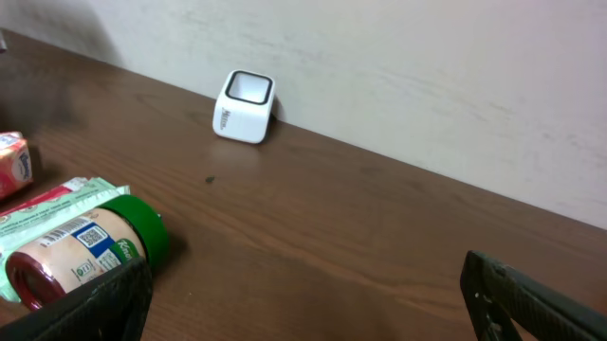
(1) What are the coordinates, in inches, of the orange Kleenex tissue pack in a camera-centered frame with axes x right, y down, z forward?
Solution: [-10.7, -0.3, 11.4]
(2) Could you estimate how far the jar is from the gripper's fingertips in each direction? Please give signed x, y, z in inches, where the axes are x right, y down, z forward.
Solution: [-5.2, 0.5, 5.0]
